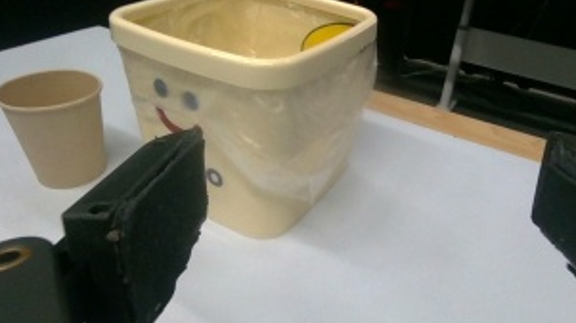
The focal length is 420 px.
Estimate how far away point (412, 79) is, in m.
2.157
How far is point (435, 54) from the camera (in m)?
2.050
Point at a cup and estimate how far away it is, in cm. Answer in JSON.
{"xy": [54, 127], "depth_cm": 31.2}
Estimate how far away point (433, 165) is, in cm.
42.3
